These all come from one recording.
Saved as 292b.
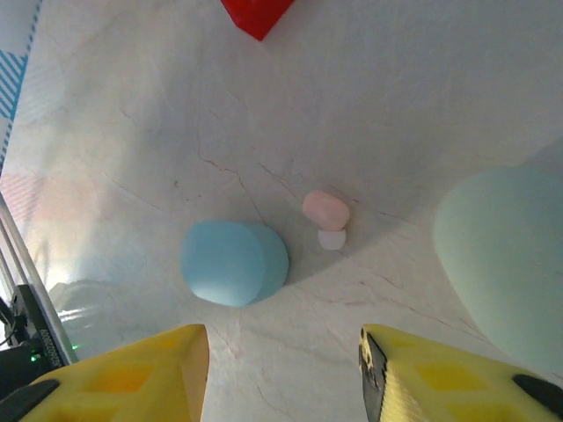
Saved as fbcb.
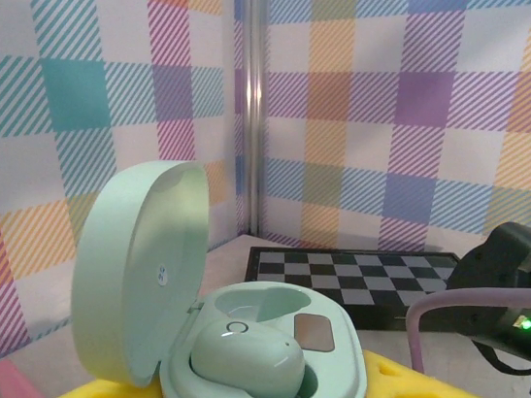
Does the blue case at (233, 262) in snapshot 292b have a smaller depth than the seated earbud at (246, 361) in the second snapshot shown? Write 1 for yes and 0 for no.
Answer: 0
